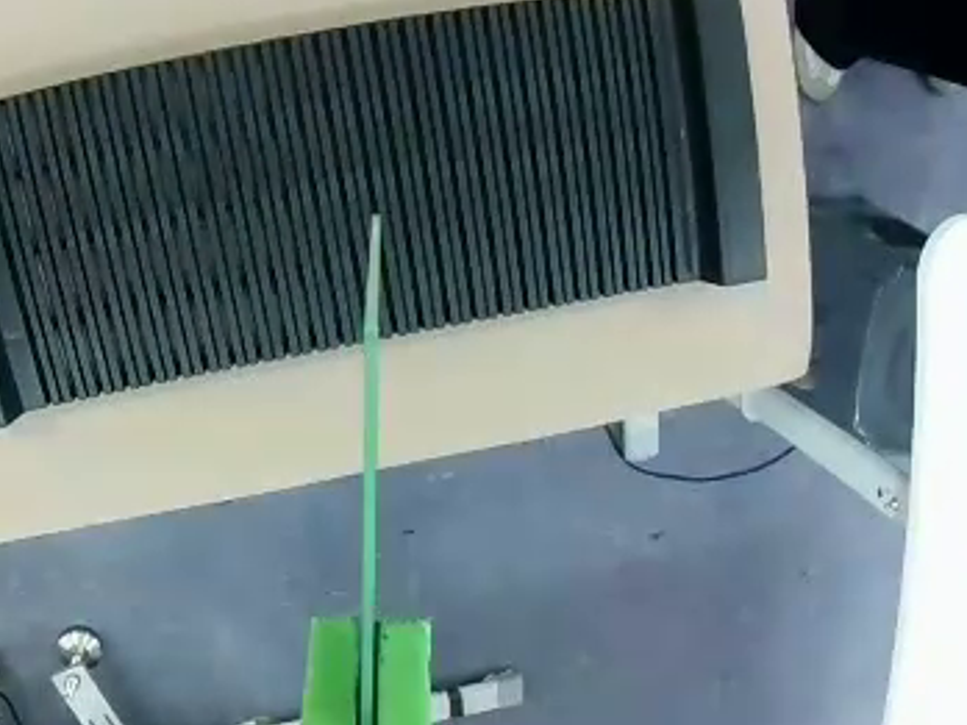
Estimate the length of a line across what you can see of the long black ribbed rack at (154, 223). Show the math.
True size ≈ 16.3 cm
Opposite edges: (302, 36), (358, 320)
Size in the image = √((358 - 302)² + (320 - 36)²) = 289 px
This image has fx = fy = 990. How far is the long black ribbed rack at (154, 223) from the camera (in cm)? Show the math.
Distance from the camera = focal length × true size / size in the image = 990 × 16.3 / 289 = 55.8 cm
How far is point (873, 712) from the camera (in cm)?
193.0
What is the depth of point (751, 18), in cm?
54.9
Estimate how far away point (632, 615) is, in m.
1.767
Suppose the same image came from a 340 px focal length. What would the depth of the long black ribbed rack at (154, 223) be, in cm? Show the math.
Distance from the camera = focal length × true size / size in the image = 340 × 16.3 / 289 = 19.2 cm
